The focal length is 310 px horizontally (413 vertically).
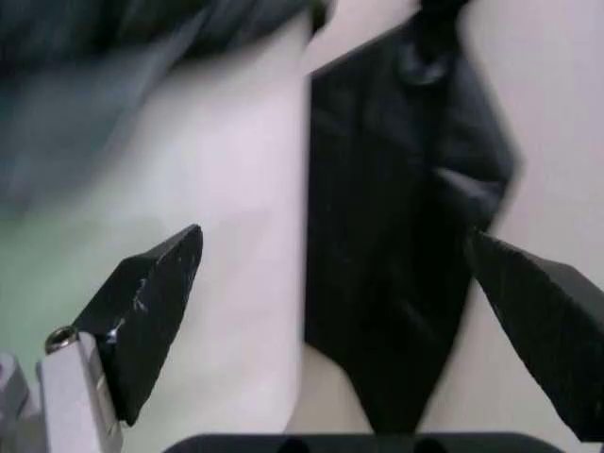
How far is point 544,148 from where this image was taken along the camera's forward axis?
1.032 ft

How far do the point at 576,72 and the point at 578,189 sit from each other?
8.9 centimetres

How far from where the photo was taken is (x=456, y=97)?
334 mm

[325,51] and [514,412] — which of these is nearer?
[514,412]

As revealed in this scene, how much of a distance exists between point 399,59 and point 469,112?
0.336 ft

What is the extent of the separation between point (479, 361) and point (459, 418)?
2.19 inches

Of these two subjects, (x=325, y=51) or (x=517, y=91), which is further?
(x=325, y=51)

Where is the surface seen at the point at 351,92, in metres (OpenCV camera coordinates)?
(0.069, -0.131, 0.393)

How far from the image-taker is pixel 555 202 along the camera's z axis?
1.012 ft

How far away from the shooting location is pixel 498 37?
341 mm

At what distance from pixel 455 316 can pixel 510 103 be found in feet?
0.62

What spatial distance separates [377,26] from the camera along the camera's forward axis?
41.5cm

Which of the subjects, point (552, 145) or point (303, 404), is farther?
point (303, 404)

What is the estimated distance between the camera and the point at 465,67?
13.10 inches

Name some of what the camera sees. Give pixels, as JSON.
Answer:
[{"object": "bag", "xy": [124, 46]}]

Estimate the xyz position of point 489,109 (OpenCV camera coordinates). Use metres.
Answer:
(0.192, -0.089, 0.303)

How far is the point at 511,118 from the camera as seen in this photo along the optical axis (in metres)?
0.33

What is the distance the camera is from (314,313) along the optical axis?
424 millimetres
